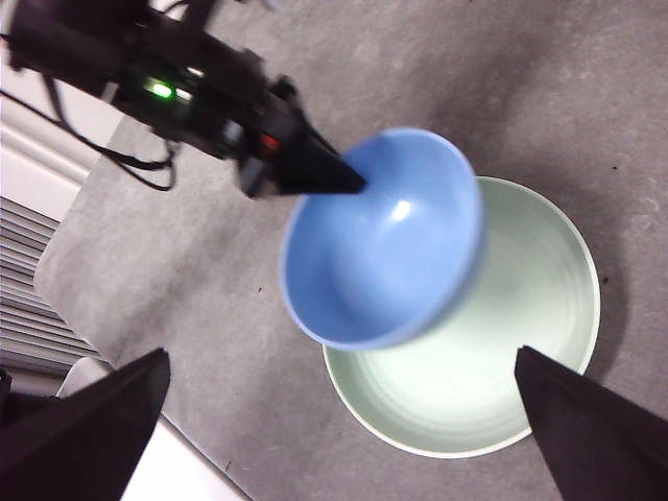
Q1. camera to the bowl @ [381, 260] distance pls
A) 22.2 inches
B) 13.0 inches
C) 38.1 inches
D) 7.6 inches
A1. B

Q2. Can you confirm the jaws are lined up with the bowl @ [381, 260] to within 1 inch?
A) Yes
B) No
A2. B

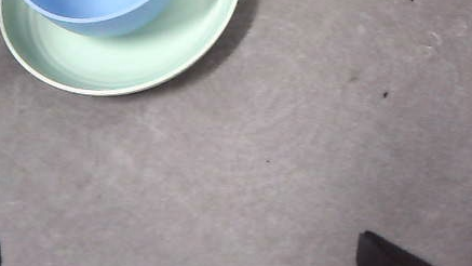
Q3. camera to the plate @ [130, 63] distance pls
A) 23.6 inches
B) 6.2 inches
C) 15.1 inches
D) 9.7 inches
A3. C

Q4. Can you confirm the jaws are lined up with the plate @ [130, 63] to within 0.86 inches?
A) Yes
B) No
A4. B

